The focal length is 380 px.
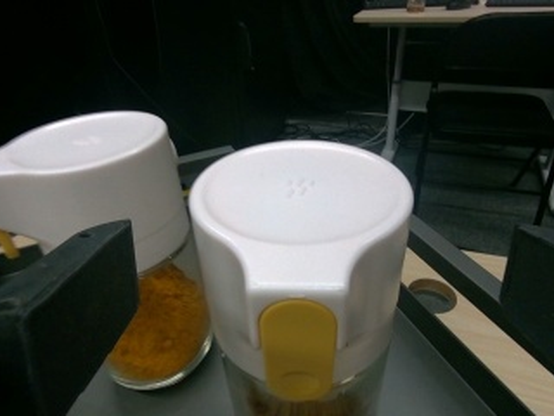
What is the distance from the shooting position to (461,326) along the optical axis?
1.379 feet

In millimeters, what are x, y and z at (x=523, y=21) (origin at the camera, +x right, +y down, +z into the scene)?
(733, -554, 1099)

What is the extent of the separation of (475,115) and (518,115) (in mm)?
156

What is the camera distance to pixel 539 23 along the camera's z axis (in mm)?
1094

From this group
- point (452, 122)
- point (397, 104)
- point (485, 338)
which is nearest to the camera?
point (485, 338)

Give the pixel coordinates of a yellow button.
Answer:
(298,340)

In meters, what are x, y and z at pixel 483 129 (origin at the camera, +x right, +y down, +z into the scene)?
(0.738, -0.281, 1.325)

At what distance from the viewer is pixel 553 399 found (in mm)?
347

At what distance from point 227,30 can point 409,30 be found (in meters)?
0.866

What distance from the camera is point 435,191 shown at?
171.5 cm

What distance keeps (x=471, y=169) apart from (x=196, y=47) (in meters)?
1.427

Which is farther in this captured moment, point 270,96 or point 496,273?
point 270,96

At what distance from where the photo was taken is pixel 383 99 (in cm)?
219.3

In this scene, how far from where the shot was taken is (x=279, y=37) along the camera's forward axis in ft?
6.813

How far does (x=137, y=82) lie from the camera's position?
1.502 m

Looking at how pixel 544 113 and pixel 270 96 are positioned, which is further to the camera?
pixel 270 96

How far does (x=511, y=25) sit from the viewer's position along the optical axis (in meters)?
1.113

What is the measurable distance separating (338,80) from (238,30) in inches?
30.94
